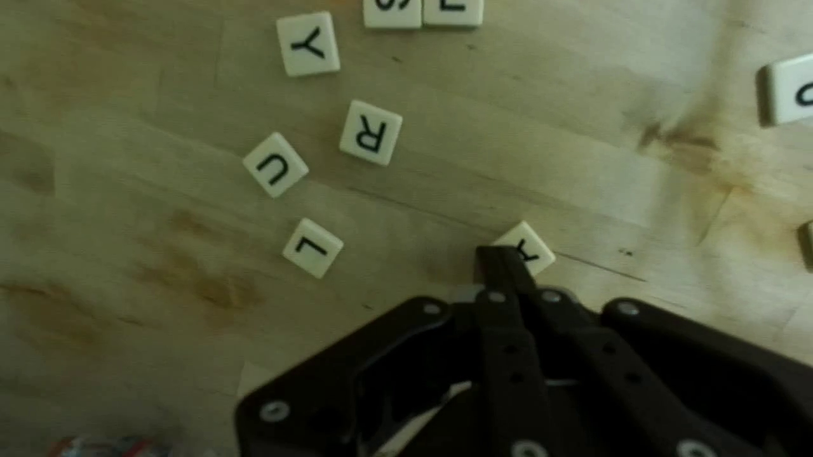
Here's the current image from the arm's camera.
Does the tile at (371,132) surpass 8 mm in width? Yes.
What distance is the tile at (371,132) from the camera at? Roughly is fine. About 16 cm.
